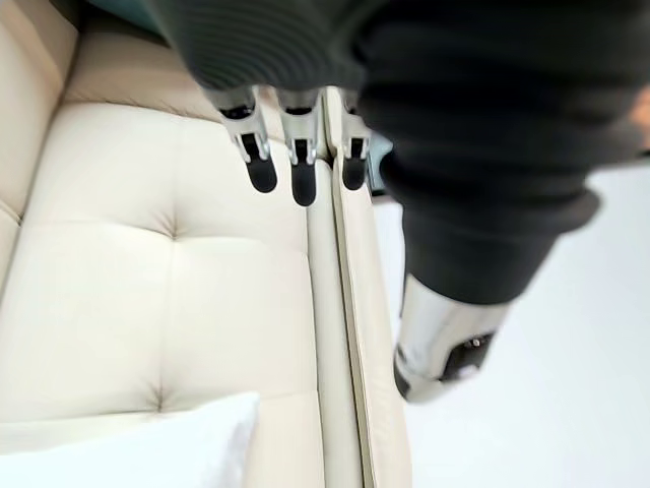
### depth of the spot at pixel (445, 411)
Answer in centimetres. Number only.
59.2

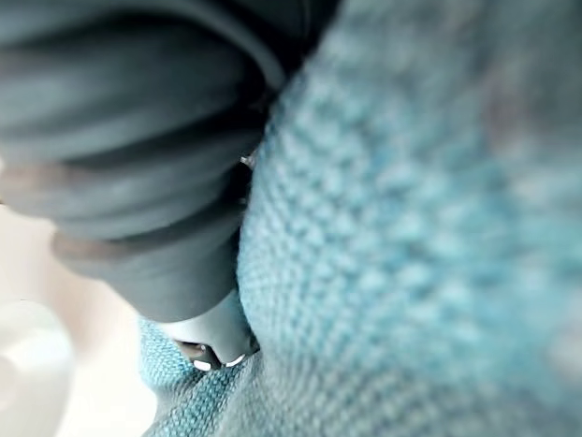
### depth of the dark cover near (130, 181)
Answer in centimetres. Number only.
7.2

